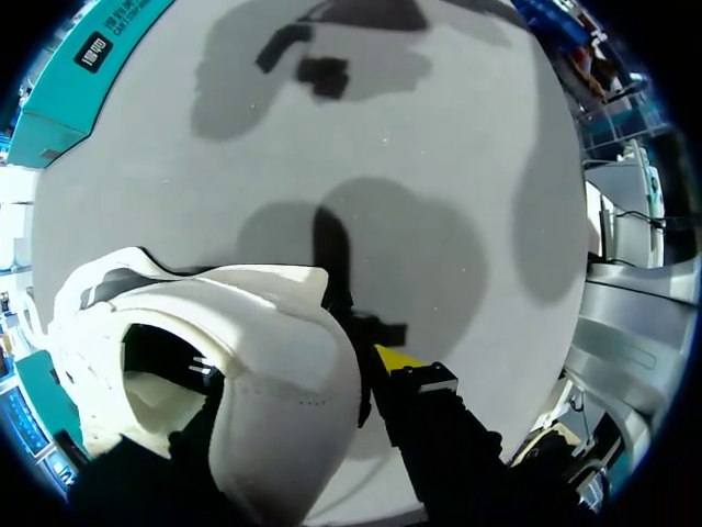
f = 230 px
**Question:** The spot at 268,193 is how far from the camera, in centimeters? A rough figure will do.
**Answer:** 14

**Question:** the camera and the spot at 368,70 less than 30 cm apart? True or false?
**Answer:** true

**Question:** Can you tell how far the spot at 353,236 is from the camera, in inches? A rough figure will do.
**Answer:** 6

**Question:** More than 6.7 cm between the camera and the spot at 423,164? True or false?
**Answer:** true

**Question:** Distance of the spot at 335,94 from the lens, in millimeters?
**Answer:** 133

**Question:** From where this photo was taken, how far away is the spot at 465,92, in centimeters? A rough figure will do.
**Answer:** 13

